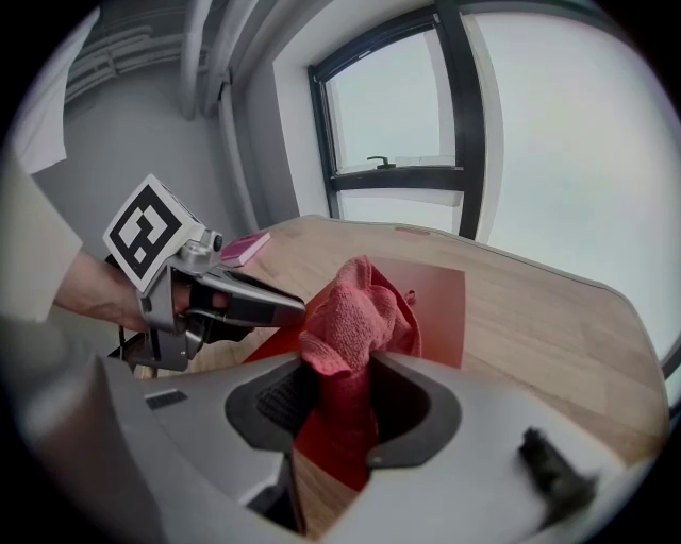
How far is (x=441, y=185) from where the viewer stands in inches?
23.80

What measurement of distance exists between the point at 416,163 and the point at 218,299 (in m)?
0.945

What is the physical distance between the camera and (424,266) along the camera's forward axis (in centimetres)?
22.6

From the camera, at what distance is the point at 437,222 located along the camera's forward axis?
73.1 cm

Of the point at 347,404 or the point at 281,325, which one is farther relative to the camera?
the point at 281,325

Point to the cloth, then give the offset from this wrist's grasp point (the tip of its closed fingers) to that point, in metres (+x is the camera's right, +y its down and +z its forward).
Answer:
(356,313), offset (0.015, -0.029, -0.017)

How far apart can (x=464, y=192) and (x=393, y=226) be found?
36.9 centimetres

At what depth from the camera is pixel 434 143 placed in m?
0.571

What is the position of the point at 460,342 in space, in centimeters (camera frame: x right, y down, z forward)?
(10.5, 6.3, 11.8)

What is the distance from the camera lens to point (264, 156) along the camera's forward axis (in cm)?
106.2

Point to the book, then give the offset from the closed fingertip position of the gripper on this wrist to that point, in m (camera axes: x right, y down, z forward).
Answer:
(436, 298), offset (0.116, -0.023, 0.063)

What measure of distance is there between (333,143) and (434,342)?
49.51 inches

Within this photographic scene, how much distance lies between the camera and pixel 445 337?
0.416 ft

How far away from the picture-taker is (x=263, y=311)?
130 mm

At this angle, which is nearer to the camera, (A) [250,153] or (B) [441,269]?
(B) [441,269]

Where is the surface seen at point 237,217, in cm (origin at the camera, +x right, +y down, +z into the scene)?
(-118.6, -62.6, 157.2)

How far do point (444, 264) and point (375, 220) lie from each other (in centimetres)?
81.9

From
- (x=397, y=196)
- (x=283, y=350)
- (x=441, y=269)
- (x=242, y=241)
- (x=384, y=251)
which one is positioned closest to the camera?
(x=283, y=350)

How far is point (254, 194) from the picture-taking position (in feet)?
4.524
